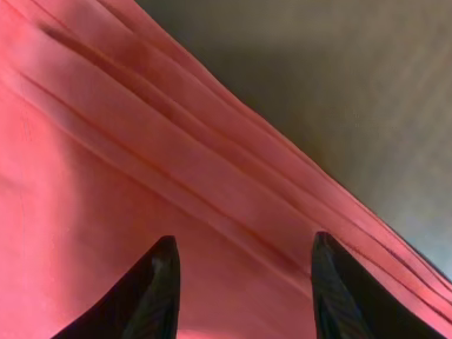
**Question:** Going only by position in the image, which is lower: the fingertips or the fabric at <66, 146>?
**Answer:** The fingertips are lower in the image.

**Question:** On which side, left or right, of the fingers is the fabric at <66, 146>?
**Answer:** The lateral correction needed for the fabric at <66, 146> is to the left.

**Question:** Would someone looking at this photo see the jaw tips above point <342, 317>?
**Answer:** Yes.

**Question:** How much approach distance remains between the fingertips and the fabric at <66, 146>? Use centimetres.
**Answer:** The forward offset of the fabric at <66, 146> from the gripper's fingertips along the approach axis is 3.1 centimetres.

